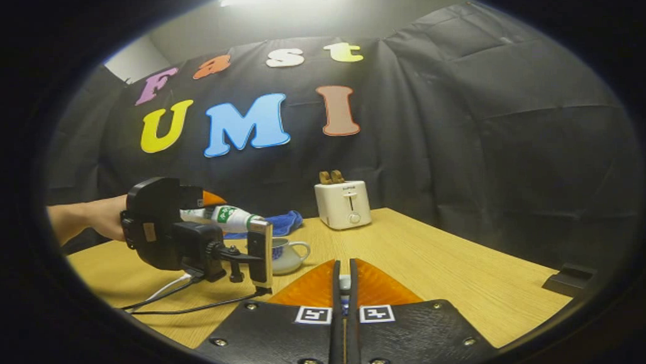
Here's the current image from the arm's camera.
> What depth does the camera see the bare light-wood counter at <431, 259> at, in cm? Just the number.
26.8
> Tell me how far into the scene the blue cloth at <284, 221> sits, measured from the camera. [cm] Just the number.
61.9
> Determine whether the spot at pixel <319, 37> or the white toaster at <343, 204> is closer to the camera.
white toaster at <343, 204>
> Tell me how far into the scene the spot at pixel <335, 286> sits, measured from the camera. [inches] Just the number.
3.7
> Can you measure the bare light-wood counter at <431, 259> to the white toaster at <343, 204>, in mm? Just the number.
305
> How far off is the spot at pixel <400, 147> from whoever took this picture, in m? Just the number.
0.738
